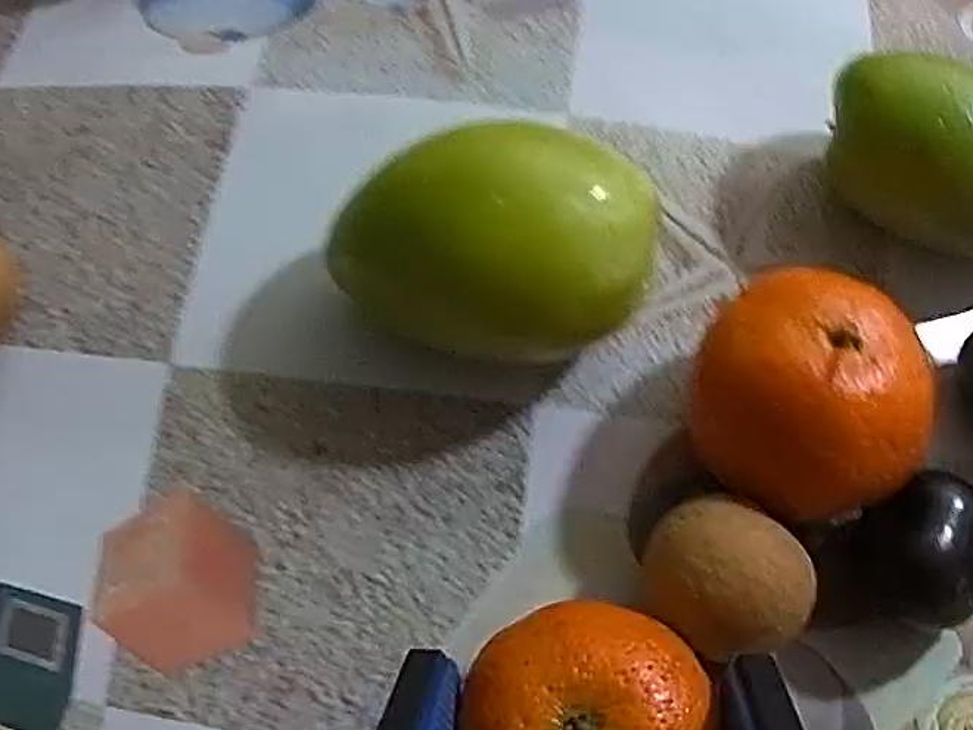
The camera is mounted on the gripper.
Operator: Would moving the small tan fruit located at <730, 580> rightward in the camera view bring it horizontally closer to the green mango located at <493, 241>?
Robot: no
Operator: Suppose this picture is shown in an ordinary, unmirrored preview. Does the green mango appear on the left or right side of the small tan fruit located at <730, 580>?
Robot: left
